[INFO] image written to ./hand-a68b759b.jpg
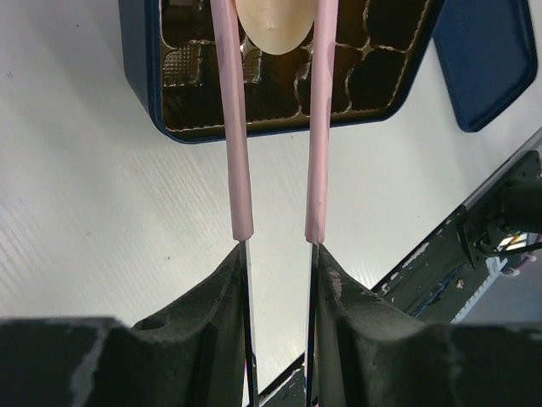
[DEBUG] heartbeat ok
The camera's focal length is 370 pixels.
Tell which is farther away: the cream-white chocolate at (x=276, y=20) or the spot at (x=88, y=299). spot at (x=88, y=299)
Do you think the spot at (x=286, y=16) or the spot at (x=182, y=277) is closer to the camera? spot at (x=286, y=16)
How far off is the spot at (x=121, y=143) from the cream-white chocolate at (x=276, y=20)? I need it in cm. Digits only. 14.9
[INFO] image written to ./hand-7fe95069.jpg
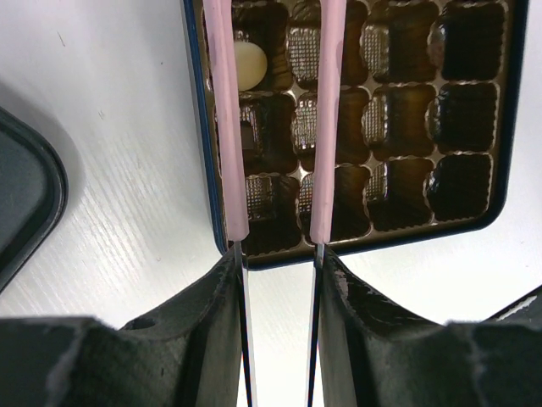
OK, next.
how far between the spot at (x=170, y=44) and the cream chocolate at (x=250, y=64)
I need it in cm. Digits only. 5.3
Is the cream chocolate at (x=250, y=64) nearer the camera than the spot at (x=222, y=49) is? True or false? False.
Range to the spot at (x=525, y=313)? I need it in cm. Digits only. 32.9
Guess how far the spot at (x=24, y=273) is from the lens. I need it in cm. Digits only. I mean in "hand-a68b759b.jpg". 21.3
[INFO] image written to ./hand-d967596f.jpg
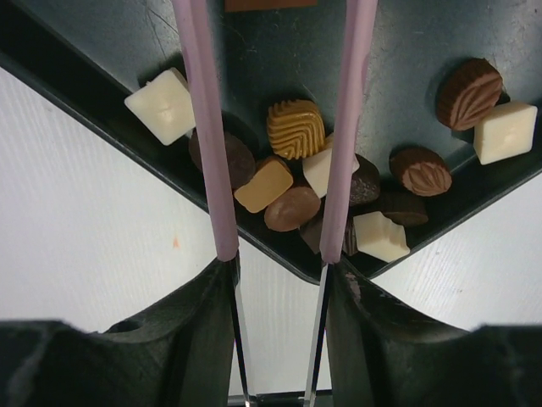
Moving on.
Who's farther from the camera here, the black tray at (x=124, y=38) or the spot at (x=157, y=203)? spot at (x=157, y=203)
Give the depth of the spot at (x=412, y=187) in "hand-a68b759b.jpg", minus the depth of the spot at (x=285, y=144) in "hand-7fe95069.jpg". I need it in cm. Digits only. 17.2
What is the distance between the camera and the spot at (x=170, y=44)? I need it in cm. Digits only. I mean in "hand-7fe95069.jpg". 22.1
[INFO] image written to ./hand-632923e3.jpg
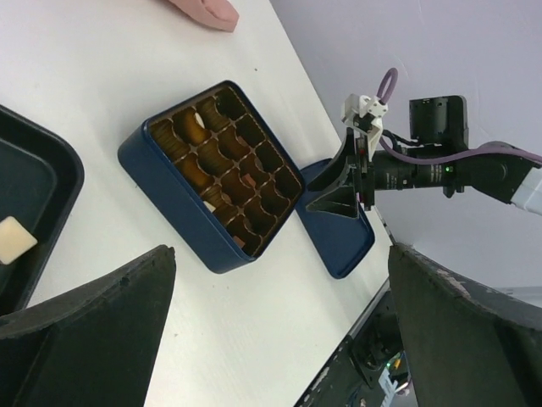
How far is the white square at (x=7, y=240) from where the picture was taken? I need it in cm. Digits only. 27.6
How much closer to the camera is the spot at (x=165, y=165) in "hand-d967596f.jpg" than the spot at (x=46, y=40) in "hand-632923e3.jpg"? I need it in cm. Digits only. 19.8
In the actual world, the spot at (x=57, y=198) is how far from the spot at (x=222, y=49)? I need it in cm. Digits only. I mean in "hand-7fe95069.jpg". 14.3
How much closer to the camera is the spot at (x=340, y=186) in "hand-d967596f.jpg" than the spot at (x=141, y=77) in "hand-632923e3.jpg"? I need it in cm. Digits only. 34.2
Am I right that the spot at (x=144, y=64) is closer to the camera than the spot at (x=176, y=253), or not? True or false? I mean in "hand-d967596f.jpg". True.
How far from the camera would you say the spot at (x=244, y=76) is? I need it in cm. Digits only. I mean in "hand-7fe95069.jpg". 20.8
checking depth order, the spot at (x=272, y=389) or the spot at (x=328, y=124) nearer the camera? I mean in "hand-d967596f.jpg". spot at (x=328, y=124)
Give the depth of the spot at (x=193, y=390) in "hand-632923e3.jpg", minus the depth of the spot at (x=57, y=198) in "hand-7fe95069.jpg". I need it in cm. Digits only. 14.9
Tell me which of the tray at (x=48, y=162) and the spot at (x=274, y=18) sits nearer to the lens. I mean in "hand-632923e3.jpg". tray at (x=48, y=162)
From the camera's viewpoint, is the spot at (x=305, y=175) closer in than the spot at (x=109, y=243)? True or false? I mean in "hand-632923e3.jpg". False.
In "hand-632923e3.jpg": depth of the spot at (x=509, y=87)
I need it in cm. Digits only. 66.3
